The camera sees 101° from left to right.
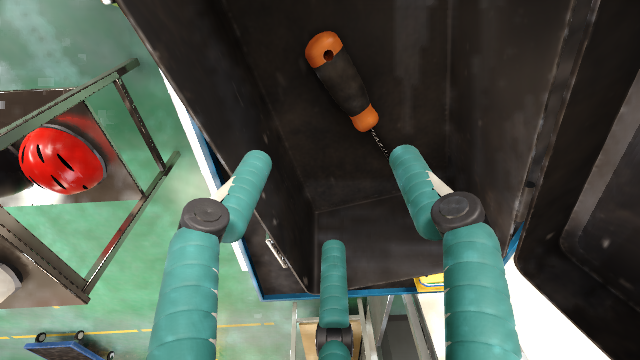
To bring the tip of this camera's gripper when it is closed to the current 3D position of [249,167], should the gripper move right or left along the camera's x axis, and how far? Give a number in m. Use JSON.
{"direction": "left", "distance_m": 0.035}

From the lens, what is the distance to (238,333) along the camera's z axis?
9.731ft

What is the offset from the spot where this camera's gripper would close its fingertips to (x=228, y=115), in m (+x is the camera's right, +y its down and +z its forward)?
(-0.073, -0.059, 0.066)

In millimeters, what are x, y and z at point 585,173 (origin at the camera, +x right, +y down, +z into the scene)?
(200, -5, 200)

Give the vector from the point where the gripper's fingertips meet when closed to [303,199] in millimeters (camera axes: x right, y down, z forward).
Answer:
(-27, 14, 219)

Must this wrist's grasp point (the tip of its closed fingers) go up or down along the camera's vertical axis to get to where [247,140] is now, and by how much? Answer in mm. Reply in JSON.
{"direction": "up", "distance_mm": 44}

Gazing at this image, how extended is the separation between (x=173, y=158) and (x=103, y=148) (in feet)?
1.218

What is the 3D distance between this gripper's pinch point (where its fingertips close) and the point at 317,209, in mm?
252

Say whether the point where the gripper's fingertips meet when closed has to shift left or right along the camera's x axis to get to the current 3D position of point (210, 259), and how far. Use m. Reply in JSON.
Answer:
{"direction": "left", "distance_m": 0.035}

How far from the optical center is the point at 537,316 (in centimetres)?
70.9

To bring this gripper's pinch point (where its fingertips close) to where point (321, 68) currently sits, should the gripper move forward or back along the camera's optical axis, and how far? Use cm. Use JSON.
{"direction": "forward", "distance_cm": 9.7}

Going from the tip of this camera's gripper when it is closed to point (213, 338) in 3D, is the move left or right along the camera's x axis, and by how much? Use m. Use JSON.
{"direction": "left", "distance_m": 0.030}

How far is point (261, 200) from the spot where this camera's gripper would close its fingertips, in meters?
0.106

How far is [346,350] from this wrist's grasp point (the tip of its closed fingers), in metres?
0.063

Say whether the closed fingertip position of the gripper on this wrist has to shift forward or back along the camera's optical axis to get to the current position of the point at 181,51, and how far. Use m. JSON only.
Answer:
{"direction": "forward", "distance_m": 0.026}

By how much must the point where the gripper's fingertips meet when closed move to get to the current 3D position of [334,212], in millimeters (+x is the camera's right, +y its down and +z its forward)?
(15, 34, 243)

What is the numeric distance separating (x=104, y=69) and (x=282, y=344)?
128.01 inches

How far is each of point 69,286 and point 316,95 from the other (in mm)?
950

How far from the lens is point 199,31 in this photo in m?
0.180

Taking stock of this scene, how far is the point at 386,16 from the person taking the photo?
231 millimetres
